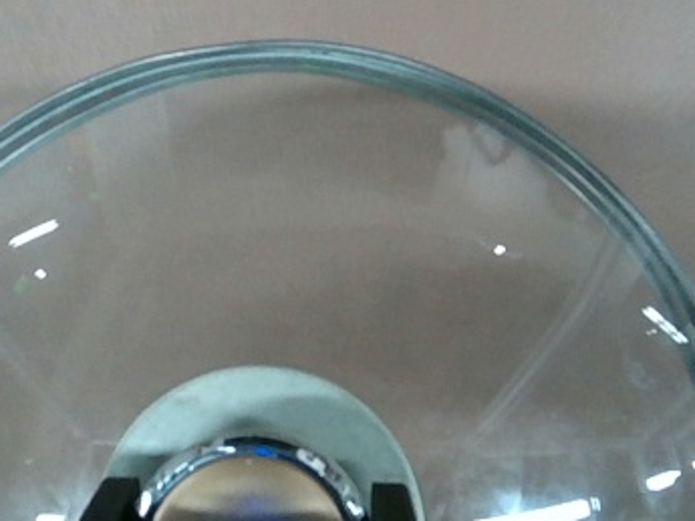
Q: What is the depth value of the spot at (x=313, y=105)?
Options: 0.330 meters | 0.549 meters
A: 0.330 meters
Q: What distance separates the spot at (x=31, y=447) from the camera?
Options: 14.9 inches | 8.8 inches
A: 8.8 inches
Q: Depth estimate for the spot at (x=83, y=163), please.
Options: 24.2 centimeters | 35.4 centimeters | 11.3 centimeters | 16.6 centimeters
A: 24.2 centimeters
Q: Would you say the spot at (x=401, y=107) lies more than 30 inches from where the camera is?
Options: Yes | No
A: No
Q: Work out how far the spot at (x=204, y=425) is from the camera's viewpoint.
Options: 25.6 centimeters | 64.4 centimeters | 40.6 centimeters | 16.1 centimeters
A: 16.1 centimeters
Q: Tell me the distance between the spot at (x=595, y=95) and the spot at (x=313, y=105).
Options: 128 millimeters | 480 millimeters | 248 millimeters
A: 128 millimeters
